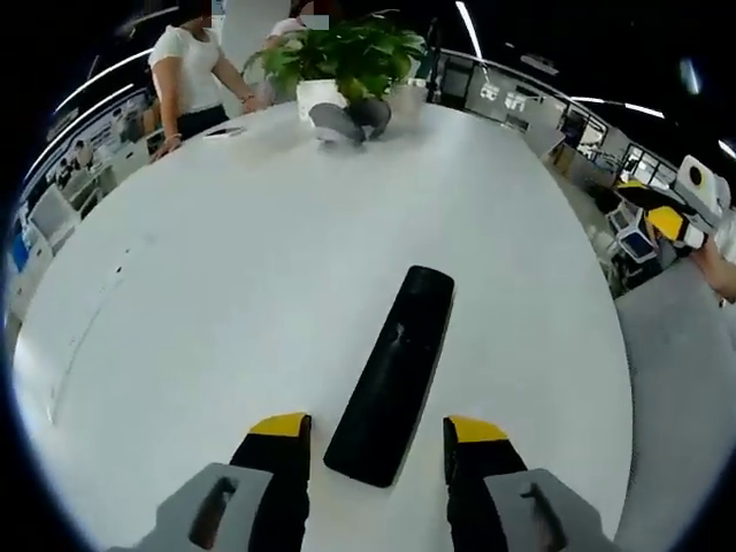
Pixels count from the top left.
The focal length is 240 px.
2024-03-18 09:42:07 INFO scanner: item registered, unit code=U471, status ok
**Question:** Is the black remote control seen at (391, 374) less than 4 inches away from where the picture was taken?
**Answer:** No.

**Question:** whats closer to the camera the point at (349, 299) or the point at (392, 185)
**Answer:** point at (349, 299)

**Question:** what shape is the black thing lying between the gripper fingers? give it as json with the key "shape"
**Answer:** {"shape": "long rounded rectangle"}

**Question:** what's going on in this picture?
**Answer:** a gripper with yellow-tipped fingers is held over a white table with a long black object on it, with a potted plant, people and an office in the background.

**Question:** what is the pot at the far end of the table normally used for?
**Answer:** it's used for holding a growing plant.

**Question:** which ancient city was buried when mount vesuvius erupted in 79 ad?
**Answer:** pompeii

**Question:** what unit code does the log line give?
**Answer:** the unit code is U471.

